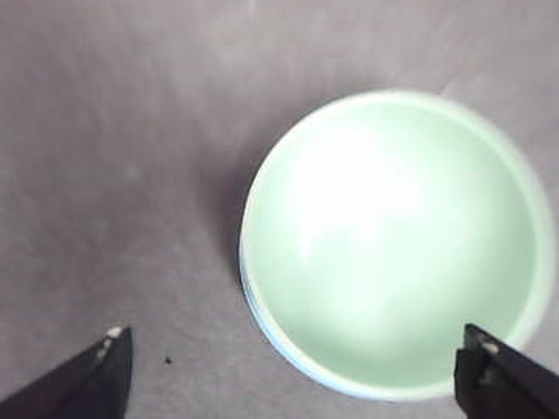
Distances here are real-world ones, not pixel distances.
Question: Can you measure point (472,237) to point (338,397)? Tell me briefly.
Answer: Best guess: 11.1 centimeters.

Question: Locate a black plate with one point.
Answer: This photo doesn't show any black plate.

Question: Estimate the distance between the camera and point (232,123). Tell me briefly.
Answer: Roughly 41.9 centimeters.

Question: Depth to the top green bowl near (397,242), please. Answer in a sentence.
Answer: It's 39.3 centimeters away.

